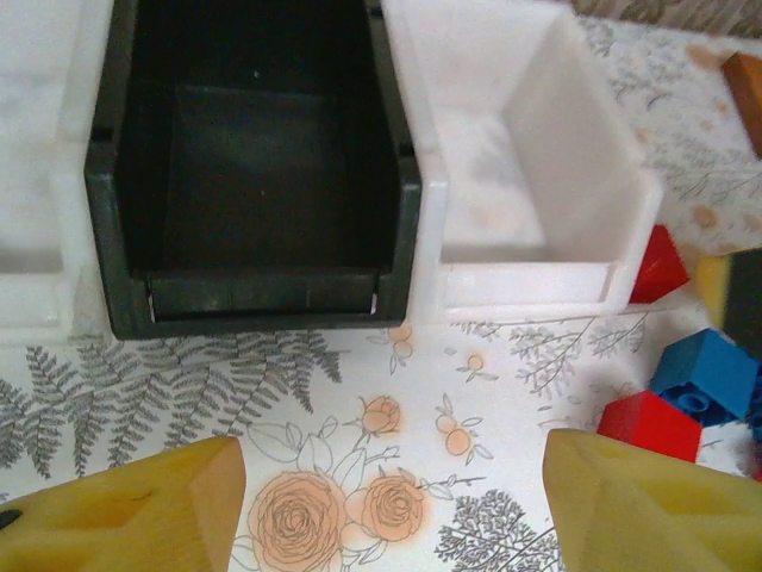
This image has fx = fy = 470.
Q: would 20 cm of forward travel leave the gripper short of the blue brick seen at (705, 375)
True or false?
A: False.
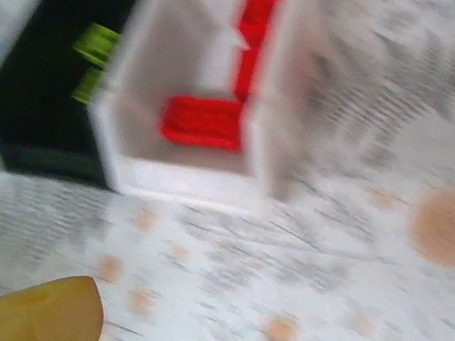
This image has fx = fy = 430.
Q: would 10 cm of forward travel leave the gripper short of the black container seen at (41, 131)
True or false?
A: True.
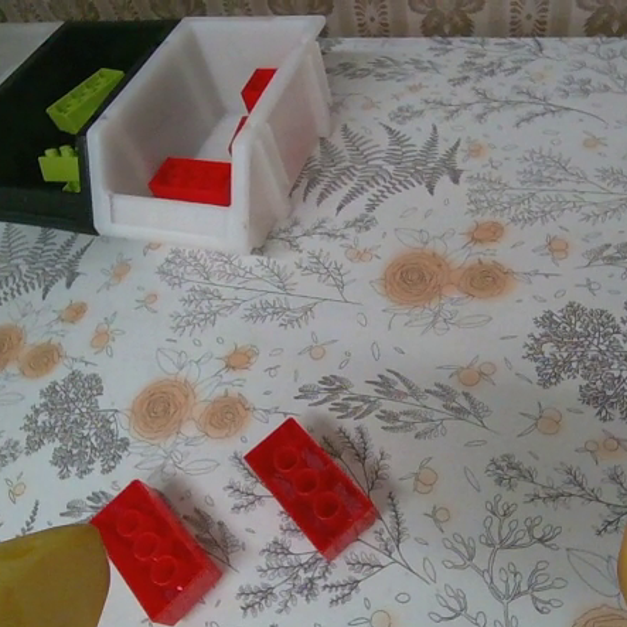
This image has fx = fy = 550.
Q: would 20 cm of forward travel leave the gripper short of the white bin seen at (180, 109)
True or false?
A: True.
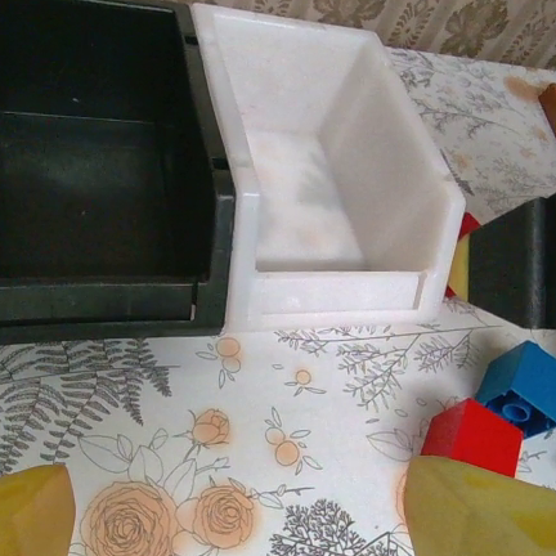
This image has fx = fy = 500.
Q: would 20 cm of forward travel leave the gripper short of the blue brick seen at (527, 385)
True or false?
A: False.
